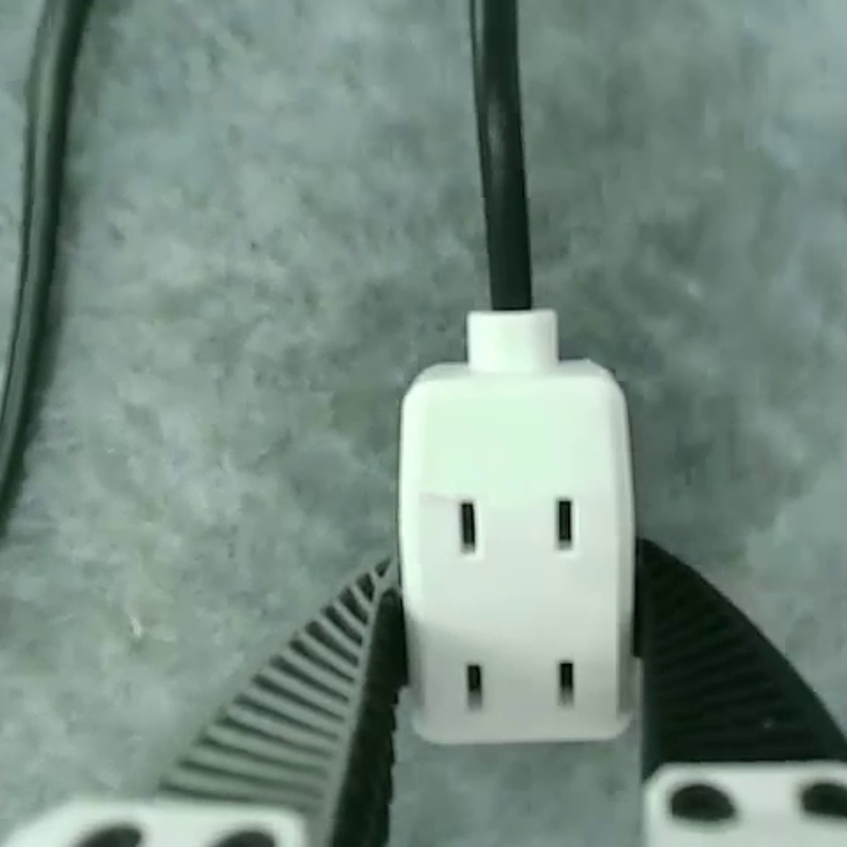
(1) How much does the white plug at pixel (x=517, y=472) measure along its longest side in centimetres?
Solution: 5.0 centimetres
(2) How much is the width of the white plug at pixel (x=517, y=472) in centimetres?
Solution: 2.7 centimetres
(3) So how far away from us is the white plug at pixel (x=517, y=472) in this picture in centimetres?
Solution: 9.0 centimetres
